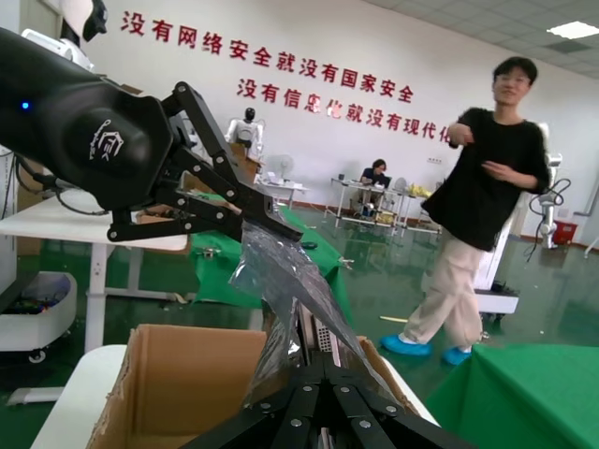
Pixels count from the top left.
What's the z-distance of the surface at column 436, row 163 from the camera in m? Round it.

approximately 6.8 metres

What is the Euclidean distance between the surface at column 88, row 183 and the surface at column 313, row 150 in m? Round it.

approximately 6.4 metres

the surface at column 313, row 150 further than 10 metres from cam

no

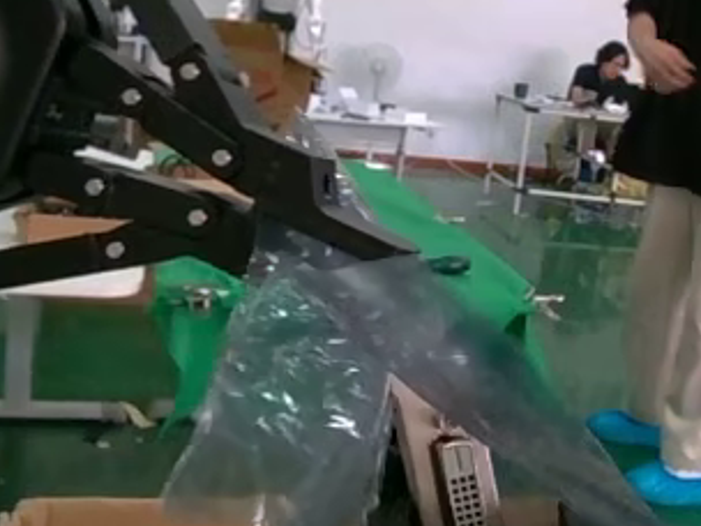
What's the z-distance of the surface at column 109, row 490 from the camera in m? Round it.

approximately 2.1 metres

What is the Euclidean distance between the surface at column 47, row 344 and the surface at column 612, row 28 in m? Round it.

approximately 4.9 metres

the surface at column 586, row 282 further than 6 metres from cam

no

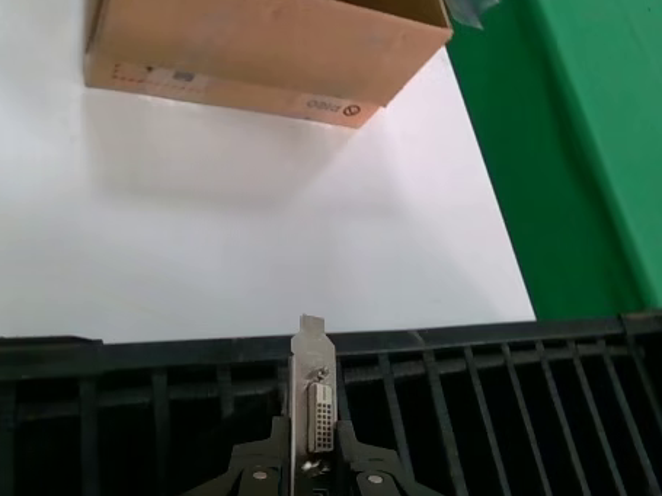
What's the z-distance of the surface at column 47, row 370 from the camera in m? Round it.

approximately 0.3 metres

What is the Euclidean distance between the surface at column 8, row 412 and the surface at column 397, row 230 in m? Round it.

approximately 0.4 metres

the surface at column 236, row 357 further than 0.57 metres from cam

no

